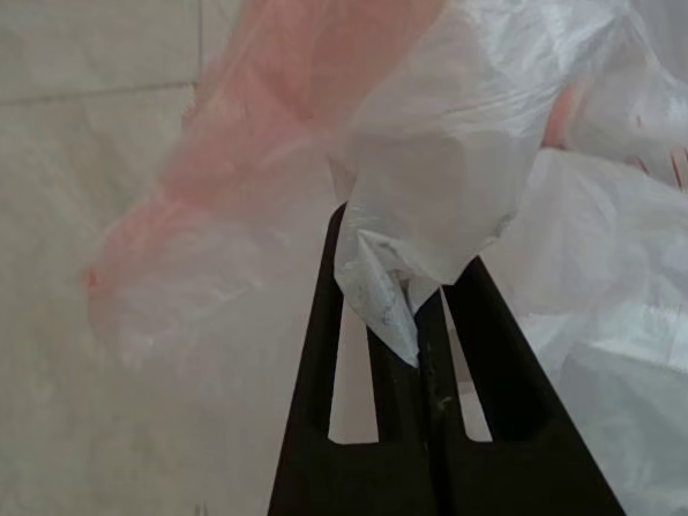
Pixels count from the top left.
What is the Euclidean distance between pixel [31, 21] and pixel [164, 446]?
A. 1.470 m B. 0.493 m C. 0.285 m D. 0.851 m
B

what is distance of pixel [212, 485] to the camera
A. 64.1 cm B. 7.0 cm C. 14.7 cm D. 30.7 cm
A

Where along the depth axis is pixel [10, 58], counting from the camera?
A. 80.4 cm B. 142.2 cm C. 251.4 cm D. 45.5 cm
A

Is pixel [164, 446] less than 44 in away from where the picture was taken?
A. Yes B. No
A

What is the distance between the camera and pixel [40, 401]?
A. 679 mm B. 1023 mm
A

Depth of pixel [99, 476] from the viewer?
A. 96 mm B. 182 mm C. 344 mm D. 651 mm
D

